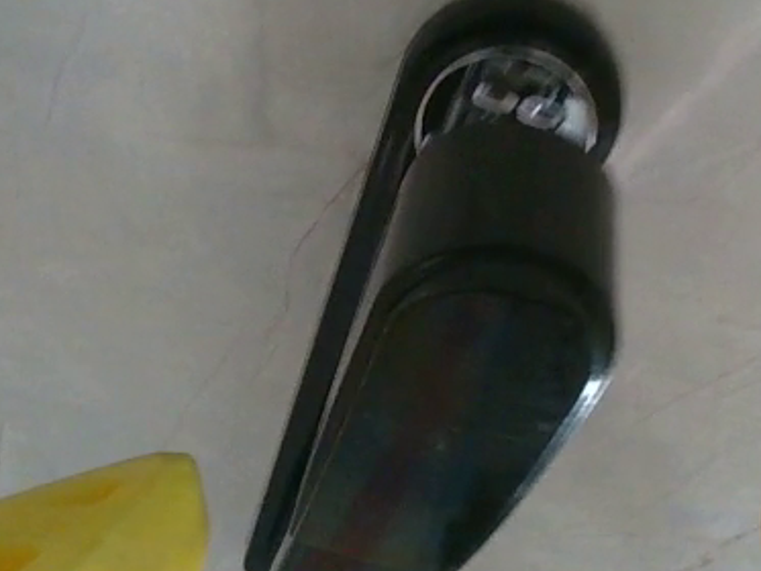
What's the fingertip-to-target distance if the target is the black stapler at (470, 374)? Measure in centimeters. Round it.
2 centimeters
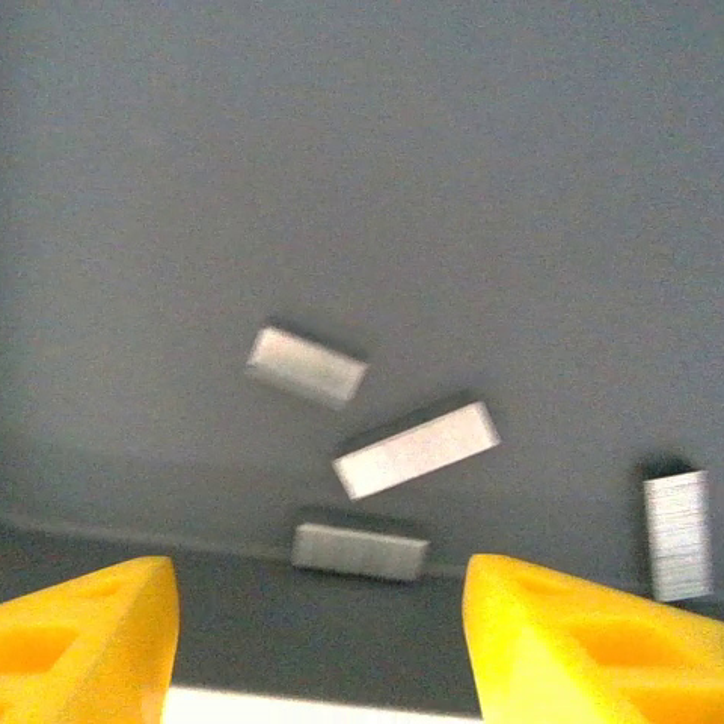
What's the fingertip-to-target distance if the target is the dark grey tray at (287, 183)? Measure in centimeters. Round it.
9 centimeters
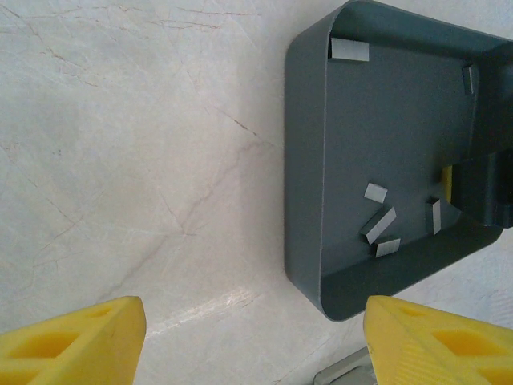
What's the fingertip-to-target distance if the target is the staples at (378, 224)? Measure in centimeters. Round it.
19 centimeters
